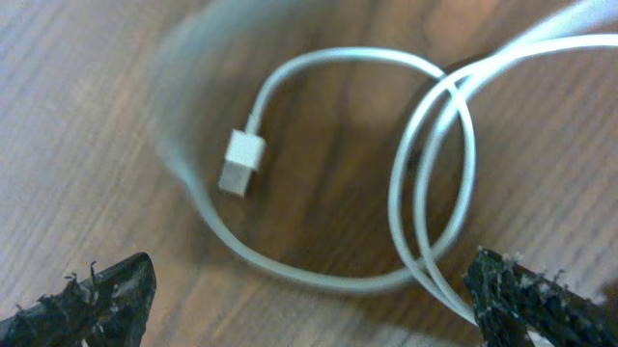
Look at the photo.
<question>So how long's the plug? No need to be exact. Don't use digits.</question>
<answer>one inch</answer>
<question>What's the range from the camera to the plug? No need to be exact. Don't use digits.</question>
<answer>five inches</answer>
